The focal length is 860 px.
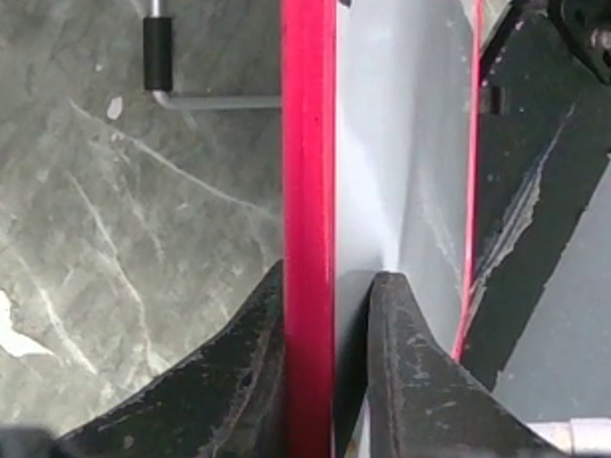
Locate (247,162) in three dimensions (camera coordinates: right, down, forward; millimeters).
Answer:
(-22, -27, 348)

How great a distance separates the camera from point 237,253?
35.4 centimetres

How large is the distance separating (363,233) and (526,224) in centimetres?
34.1

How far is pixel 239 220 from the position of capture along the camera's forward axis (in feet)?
1.15

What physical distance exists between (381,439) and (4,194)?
24.3 cm

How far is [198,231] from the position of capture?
1.120ft

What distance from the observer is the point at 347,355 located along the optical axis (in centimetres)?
11.7

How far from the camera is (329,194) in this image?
0.10 meters

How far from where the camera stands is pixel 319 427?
107 millimetres

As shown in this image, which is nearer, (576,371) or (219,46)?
(219,46)

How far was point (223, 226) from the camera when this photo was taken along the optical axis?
347 mm

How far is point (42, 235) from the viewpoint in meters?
0.30

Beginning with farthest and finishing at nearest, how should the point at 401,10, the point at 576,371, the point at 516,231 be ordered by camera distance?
the point at 576,371 → the point at 516,231 → the point at 401,10

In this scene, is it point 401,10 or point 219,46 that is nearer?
point 401,10

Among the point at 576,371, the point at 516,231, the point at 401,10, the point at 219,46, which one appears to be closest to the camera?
the point at 401,10

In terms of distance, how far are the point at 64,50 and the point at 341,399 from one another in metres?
0.22

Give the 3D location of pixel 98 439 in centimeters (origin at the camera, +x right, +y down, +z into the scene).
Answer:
(-1.8, 1.9, 7.9)

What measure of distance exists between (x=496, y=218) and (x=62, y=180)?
225 mm

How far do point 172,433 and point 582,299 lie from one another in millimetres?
452

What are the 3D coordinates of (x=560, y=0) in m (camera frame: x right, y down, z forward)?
(0.131, -0.116, 0.424)

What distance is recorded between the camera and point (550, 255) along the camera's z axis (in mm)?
468

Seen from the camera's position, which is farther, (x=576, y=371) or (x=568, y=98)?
(x=576, y=371)
